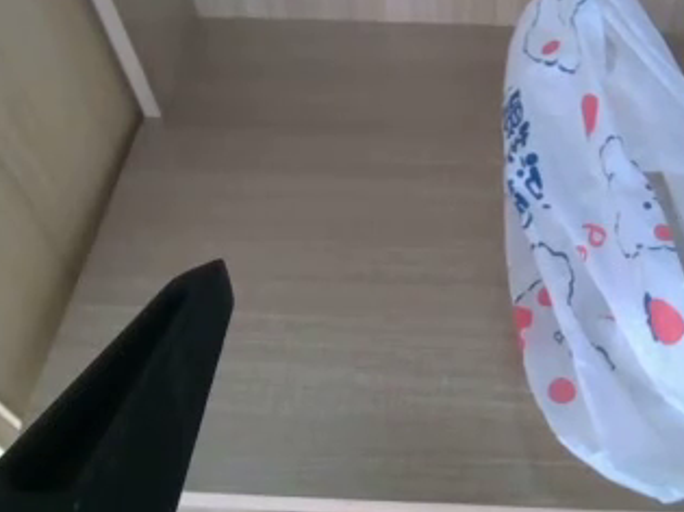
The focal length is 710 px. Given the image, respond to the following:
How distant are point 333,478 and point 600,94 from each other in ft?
0.90

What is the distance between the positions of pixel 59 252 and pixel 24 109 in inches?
4.05

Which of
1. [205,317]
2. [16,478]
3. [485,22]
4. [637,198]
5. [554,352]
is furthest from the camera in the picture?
[485,22]

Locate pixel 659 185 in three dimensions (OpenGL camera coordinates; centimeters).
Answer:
(23.9, 5.4, -53.2)

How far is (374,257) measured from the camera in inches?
20.92

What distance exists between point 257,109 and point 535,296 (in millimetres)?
308

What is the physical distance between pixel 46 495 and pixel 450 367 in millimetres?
404

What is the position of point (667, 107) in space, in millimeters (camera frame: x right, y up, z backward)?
(234, 108, -511)

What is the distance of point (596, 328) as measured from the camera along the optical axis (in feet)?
1.32

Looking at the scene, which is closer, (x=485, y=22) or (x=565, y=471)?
(x=565, y=471)

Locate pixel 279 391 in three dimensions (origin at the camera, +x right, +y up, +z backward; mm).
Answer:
(-41, -88, -469)

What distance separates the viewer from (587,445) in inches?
15.01

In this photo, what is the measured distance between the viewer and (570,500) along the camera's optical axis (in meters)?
0.41

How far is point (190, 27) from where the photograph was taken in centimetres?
69.5

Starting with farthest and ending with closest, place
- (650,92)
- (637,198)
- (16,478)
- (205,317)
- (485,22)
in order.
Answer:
(485,22)
(650,92)
(637,198)
(205,317)
(16,478)

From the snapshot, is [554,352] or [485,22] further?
[485,22]

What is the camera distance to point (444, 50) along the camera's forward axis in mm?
669

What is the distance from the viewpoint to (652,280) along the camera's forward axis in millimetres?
362

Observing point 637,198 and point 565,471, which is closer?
point 637,198

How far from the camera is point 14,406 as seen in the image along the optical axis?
50.6 centimetres

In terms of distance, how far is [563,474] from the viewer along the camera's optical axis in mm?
417

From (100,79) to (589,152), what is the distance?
1.223 ft

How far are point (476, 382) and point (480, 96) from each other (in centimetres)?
27.9
